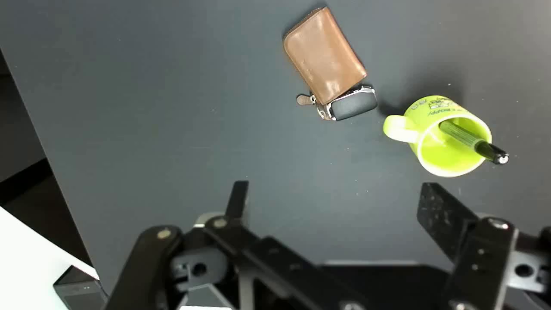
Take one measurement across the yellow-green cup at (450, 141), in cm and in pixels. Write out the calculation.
Physical size ≈ 12.1 cm
Edge pixels: (409, 106), (478, 165)
Size in pixels = √((478 - 409)² + (165 - 106)²) = 91 px
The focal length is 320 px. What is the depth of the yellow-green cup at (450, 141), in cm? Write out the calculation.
Distance from the camera = focal length × physical size / size in pixels = 320 × 12.1 / 91 = 42.5 cm
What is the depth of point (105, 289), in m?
0.738
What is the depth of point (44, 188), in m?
1.122
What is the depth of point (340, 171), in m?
0.539
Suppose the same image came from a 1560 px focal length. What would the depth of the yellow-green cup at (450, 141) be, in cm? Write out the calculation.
Distance from the camera = focal length × physical size / size in pixels = 1560 × 12.1 / 91 = 207.4 cm
